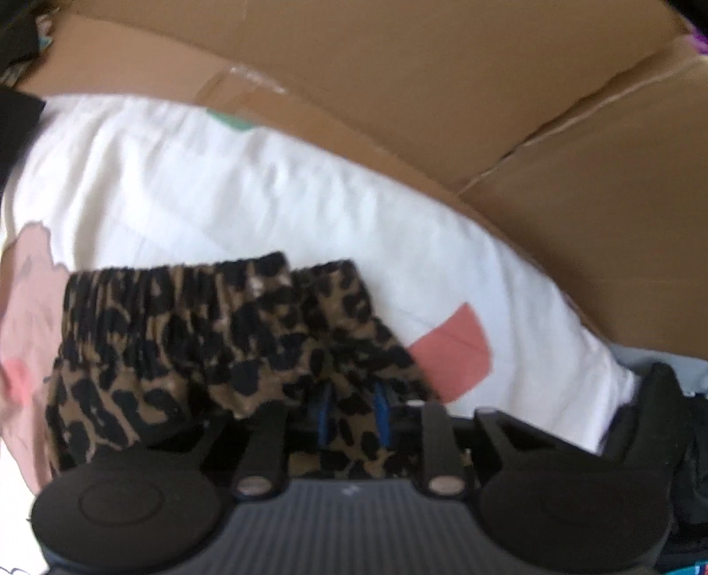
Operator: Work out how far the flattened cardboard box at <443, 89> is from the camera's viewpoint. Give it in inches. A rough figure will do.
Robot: I'd estimate 6 inches.
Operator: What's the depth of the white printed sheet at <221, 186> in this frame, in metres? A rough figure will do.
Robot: 0.16 metres from the camera.
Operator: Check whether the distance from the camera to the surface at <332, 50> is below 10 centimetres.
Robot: no
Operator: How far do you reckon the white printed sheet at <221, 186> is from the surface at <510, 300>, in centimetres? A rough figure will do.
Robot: Looks like 18 centimetres.
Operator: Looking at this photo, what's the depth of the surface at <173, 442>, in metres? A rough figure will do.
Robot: Looks like 0.07 metres.
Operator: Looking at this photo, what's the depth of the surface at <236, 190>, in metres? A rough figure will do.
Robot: Roughly 0.16 metres from the viewpoint.
